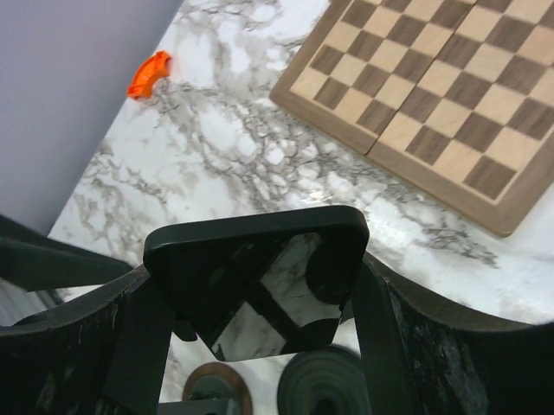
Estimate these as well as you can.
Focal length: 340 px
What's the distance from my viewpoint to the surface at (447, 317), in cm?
7.1 cm
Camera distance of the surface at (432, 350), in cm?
6.6 cm
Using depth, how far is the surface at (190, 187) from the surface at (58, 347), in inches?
16.0 in
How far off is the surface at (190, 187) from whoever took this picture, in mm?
459 mm
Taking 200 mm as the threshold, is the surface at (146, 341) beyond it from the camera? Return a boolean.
false
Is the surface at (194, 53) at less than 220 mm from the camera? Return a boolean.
false
